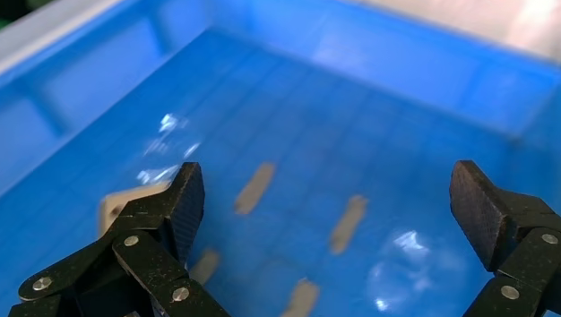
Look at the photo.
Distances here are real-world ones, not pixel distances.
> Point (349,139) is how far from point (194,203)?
202 mm
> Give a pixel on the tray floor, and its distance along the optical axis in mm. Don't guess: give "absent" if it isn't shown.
(384,138), 324 mm
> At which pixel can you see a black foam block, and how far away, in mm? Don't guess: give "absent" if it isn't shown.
absent
